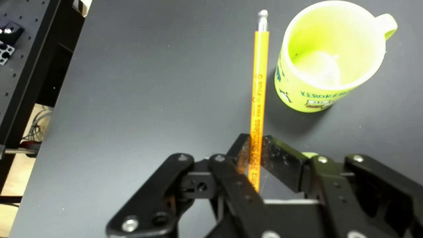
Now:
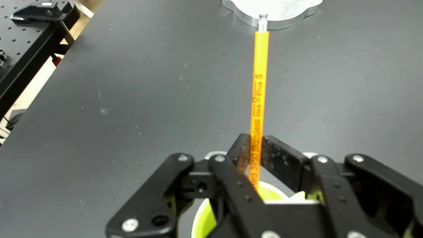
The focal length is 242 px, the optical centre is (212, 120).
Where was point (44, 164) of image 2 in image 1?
[132, 16]
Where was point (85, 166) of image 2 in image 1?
[167, 18]
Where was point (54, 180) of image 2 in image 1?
[144, 29]
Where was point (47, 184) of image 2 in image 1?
[139, 33]
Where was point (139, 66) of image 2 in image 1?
out of view
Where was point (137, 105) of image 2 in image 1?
out of view
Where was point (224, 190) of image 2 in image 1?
on the gripper
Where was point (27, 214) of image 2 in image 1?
[128, 55]
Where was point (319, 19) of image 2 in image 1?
out of view
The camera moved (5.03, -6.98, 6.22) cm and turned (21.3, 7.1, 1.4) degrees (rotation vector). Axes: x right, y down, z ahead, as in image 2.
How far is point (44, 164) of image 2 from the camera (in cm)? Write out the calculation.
Same point in image 1: (132, 16)
Lens distortion: small
Without the rotation = (132, 16) rotated by (-21.3, -7.1, -1.4) degrees = (104, 112)
Disparity in x = 104 - 44 = 60 px
Pixels from centre = 104 - 212 = -108 px
Depth = (focal length * move right - pixels from centre * move ahead) / disparity = (242 * 5.03 - (-108) * 6.22) / 60 = (1217.26 - (-671.76)) / 60 = 1889.02 / 60 = 31.5 cm
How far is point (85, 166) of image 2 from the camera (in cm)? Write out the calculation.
Same point in image 1: (167, 18)
Lens distortion: small
Without the rotation = (167, 18) rotated by (-21.3, -7.1, -1.4) degrees = (138, 113)
Disparity in x = 138 - 85 = 53 px
Pixels from centre = 138 - 212 = -74 px
Depth = (focal length * move right - pixels from centre * move ahead) / disparity = (242 * 5.03 - (-74) * 6.22) / 53 = (1217.26 - (-460.28)) / 53 = 1677.54 / 53 = 31.7 cm
